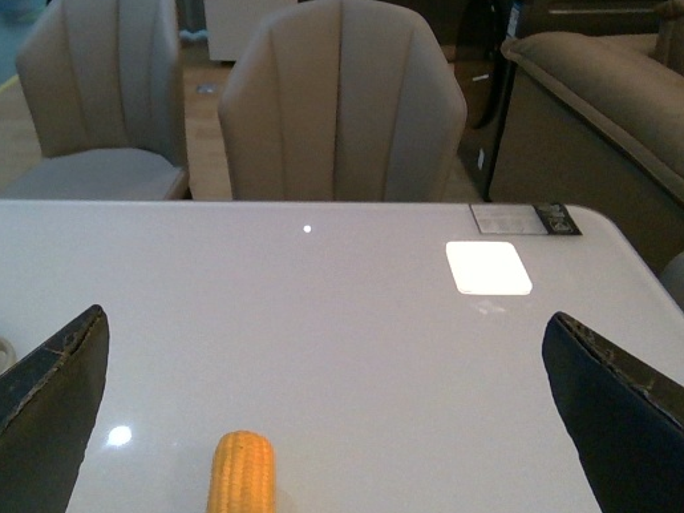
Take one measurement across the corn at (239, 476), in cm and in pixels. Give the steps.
Actual size ~ 4.7 cm
Edge pixels: (210, 476), (275, 476)
Apparent size = 275 - 210 = 65 px
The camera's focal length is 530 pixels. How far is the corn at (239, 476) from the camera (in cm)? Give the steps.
Distance from the camera = focal length * actual size / apparent size = 530 * 4.7 / 65 = 38.3 cm
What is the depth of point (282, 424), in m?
0.476
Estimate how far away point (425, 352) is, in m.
0.553
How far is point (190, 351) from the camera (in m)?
0.557
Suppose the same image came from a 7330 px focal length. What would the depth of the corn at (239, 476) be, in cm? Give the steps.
Distance from the camera = focal length * actual size / apparent size = 7330 * 4.7 / 65 = 530.0 cm
